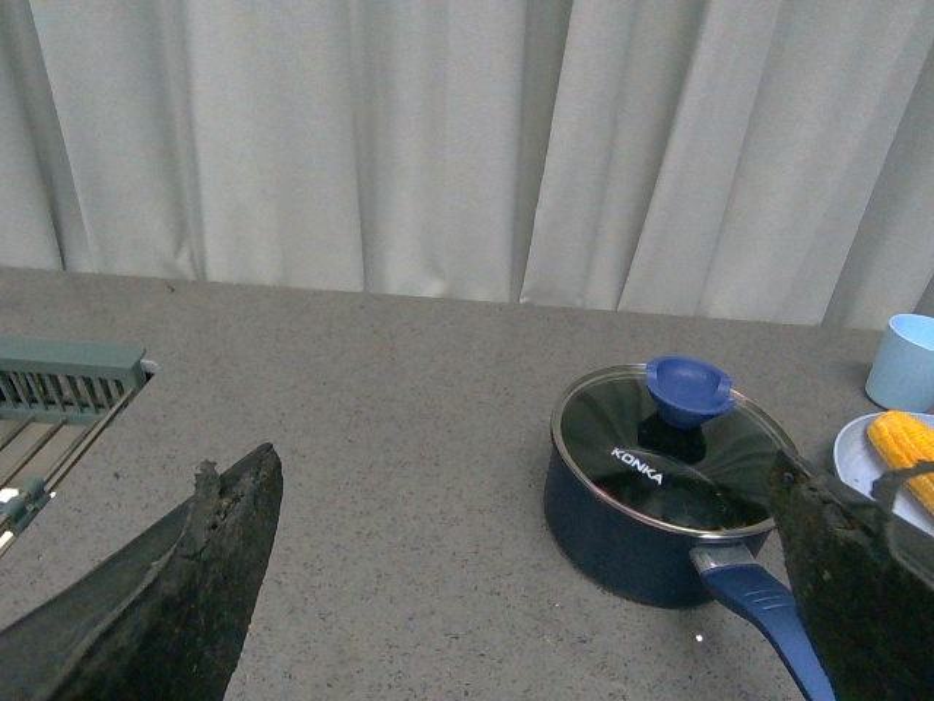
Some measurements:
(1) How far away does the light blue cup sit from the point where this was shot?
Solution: Looks like 57.9 centimeters.
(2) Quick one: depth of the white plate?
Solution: I'd say 51.8 centimeters.
